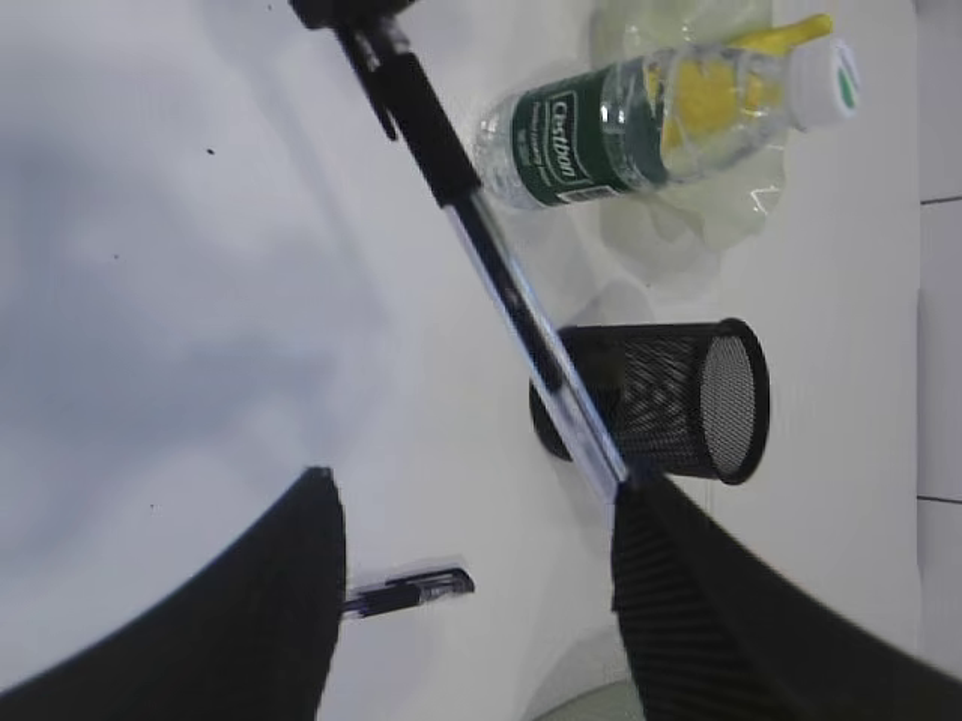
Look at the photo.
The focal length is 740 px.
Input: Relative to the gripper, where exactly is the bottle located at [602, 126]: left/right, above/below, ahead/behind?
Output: right by 6.2 cm, up by 1.9 cm, forward by 24.7 cm
